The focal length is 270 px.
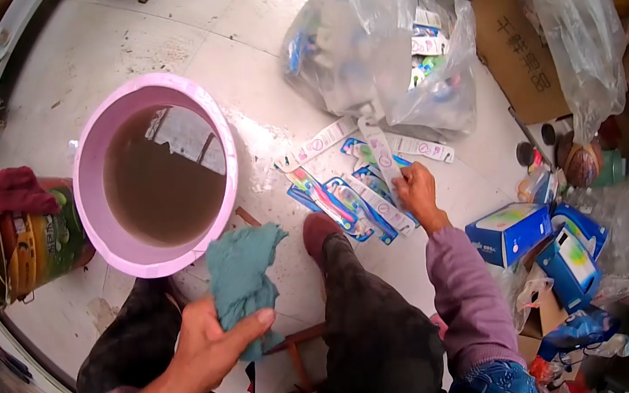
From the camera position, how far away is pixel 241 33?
23.78 inches

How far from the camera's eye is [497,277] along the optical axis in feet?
2.15

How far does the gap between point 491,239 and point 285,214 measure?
54.6 centimetres

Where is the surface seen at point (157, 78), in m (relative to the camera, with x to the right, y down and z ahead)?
(-0.308, -0.234, 0.431)

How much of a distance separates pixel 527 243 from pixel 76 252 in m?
1.18

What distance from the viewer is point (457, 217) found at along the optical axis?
737 millimetres

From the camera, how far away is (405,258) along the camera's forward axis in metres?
0.69

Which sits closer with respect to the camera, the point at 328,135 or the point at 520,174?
the point at 328,135

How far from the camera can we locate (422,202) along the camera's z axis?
17.64 inches

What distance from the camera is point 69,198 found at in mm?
461

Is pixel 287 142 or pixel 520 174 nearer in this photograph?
pixel 287 142

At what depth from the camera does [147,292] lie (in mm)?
439

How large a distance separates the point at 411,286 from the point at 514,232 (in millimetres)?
326

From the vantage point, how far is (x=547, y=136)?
73.4 cm

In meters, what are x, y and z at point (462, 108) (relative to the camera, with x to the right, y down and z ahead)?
(0.350, -0.206, 0.546)

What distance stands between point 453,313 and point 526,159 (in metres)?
0.77

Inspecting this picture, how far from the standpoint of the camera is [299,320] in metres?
0.64

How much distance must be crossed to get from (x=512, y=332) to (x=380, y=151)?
40.3 cm

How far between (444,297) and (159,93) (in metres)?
0.62

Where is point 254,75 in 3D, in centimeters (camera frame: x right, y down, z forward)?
(-14.9, -30.6, 62.2)
